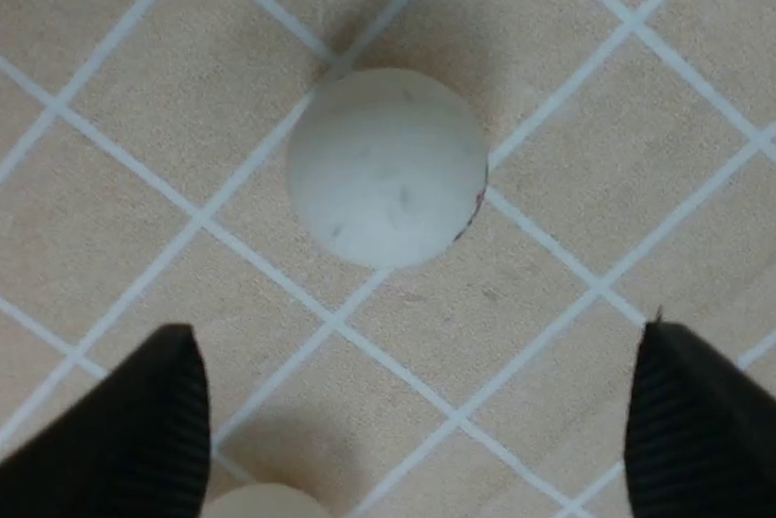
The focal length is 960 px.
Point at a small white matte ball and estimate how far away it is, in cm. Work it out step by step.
Location: (388, 154)
Endpoints: (287, 168), (487, 168)
Apparent size = 487 - 287 = 200 px
True size: about 3.7 cm
Distance from the camera = focal length * true size / apparent size = 960 * 3.7 / 200 = 17.8 cm
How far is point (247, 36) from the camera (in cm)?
20.1
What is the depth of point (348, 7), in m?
0.198
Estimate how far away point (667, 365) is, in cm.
10.4
